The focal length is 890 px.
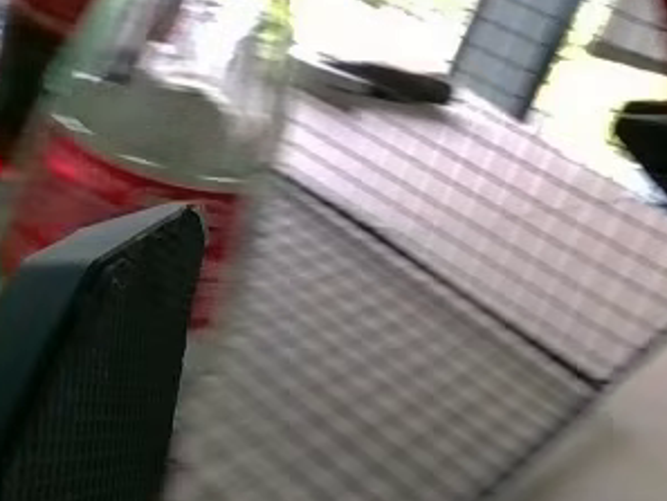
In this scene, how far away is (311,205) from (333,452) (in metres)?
0.180

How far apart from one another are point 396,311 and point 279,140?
195 millimetres

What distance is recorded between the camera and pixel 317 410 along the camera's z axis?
0.985 feet

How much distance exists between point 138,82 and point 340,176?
31.4 cm

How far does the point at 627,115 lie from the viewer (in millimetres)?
226

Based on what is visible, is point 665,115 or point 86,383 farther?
point 665,115

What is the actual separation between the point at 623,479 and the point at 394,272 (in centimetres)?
13.8

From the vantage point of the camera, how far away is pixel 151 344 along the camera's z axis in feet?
0.284

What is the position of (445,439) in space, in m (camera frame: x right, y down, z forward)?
(0.039, 0.064, 0.309)

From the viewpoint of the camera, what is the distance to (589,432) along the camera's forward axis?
343mm

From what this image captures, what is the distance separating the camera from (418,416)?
1.038 ft

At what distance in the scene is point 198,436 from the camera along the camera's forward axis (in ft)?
0.883

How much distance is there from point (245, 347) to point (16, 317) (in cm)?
24.7

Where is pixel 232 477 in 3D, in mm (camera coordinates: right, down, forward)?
(-27, 63, 259)

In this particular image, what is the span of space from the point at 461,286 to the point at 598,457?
113mm

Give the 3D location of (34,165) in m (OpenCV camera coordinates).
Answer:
(-0.062, -0.019, 0.194)

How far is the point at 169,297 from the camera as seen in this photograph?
0.298 ft

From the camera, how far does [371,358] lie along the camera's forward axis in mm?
339

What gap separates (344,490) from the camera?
269 mm

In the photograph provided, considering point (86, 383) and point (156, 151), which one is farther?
point (156, 151)
